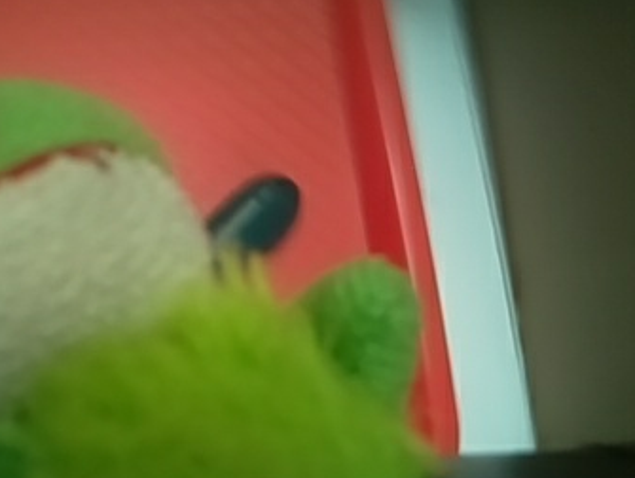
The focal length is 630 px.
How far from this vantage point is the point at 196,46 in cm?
23.2

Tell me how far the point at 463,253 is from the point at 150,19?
0.145m

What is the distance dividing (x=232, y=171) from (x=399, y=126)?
64mm

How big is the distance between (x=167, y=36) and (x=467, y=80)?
0.383 feet

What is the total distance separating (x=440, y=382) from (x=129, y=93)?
151 mm

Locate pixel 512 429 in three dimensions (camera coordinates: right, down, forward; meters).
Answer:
(0.077, 0.073, 0.249)

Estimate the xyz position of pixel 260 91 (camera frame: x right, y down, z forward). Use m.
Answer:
(-0.021, -0.054, 0.237)

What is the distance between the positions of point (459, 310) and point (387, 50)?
102mm

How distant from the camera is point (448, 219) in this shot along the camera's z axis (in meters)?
0.251

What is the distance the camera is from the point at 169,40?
0.230 metres

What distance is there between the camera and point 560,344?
0.253m

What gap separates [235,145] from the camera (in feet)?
0.759

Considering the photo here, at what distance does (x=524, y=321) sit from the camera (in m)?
0.256

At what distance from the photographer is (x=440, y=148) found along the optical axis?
0.836ft

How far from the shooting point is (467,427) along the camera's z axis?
24.2 centimetres

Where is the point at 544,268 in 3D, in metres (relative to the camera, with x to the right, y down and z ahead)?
(0.087, 0.011, 0.256)

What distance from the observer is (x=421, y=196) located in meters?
0.249
